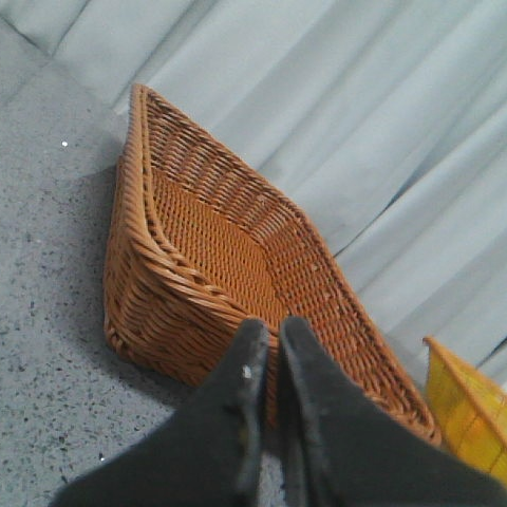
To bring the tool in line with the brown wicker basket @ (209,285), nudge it left.
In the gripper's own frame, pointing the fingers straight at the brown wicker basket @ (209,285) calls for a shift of 2.6 cm left and 3.0 cm down.
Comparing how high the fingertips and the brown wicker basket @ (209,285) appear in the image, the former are lower.
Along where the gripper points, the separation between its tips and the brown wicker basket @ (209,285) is 10.9 cm.
